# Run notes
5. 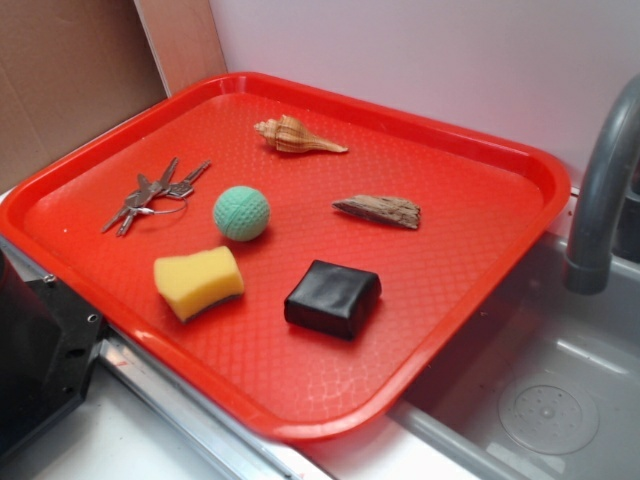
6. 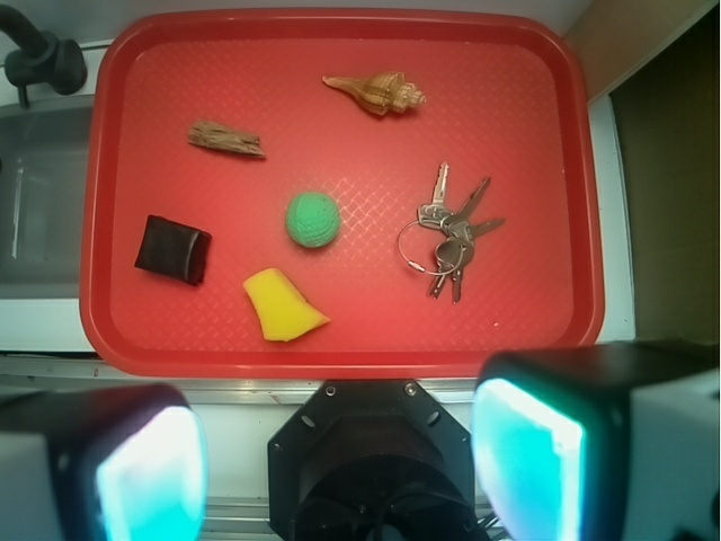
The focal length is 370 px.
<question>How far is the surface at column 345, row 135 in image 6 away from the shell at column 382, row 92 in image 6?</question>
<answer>About 4.4 cm</answer>
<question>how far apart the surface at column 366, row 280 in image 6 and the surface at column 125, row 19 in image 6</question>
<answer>About 30.0 cm</answer>
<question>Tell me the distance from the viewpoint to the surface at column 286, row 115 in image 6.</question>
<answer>About 29.8 cm</answer>
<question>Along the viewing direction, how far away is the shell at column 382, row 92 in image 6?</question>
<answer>About 28.8 cm</answer>
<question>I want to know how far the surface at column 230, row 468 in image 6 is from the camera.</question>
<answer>About 28.1 cm</answer>
